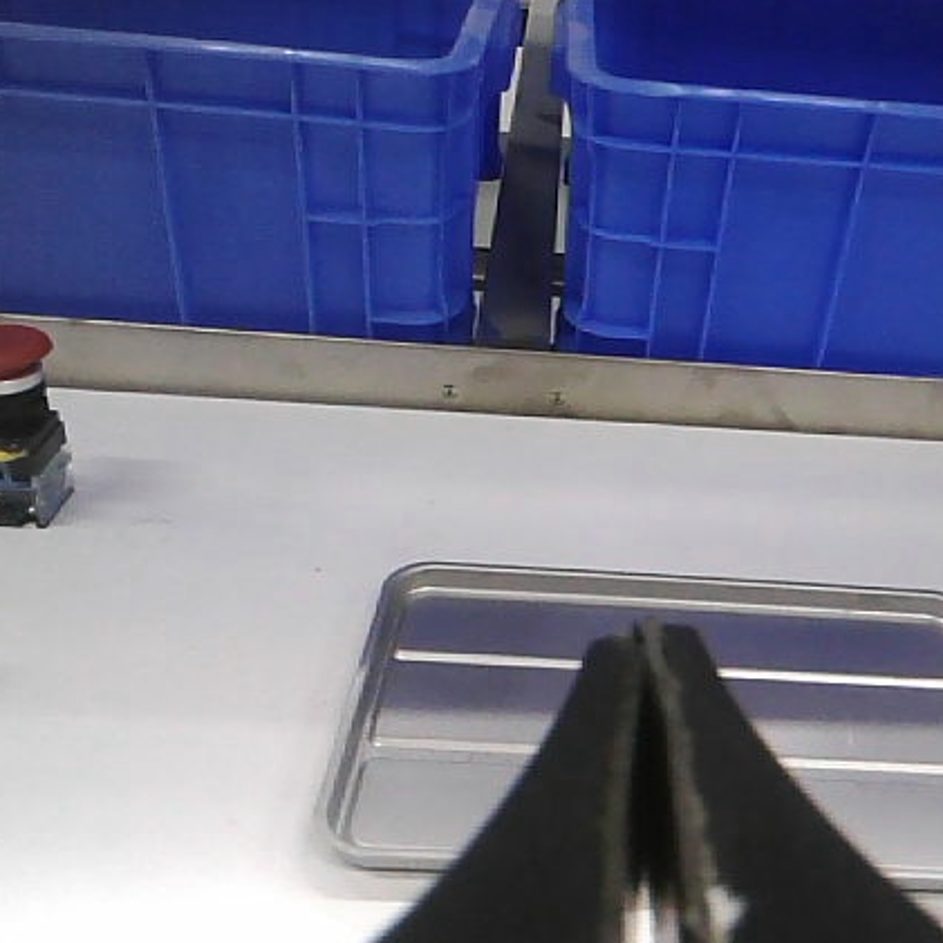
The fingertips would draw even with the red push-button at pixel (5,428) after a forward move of 31.1 cm.
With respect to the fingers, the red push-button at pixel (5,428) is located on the left.
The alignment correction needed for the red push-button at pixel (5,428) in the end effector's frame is 25.1 cm to the left and 8.9 cm down.
